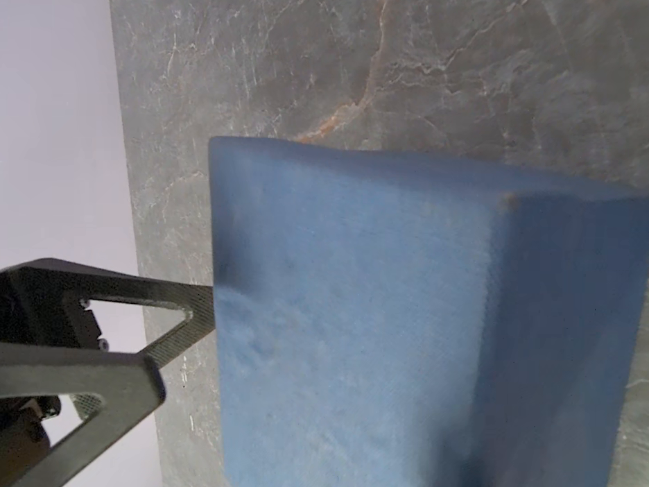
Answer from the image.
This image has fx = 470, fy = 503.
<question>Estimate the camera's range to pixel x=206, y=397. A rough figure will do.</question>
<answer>About 49 cm.</answer>
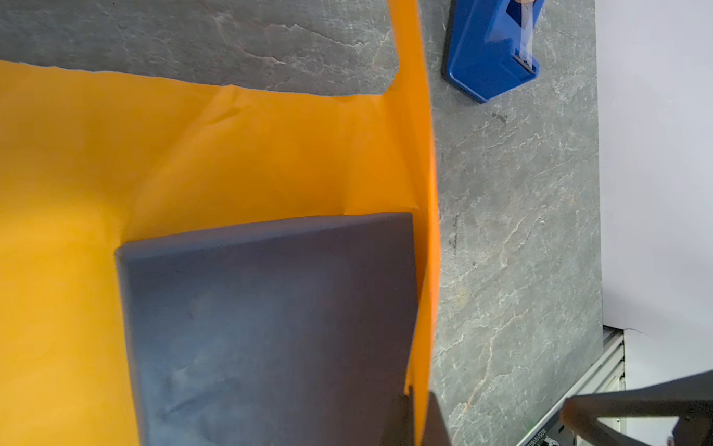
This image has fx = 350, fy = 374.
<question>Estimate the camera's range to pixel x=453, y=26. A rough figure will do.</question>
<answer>About 31 cm.</answer>
